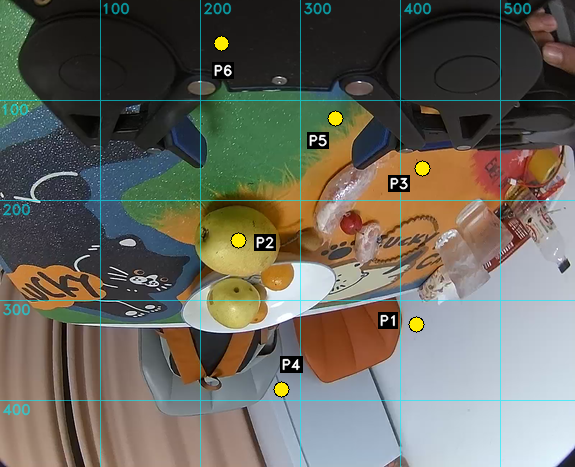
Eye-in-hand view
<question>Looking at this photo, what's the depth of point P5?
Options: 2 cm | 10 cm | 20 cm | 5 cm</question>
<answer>20 cm</answer>
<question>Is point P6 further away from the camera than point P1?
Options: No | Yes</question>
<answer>No</answer>
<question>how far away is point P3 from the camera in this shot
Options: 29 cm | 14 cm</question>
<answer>29 cm</answer>
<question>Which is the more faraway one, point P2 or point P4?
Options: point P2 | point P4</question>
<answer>point P4</answer>
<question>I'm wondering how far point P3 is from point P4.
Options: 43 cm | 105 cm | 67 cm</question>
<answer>105 cm</answer>
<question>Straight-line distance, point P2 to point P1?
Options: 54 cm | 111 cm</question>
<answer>111 cm</answer>
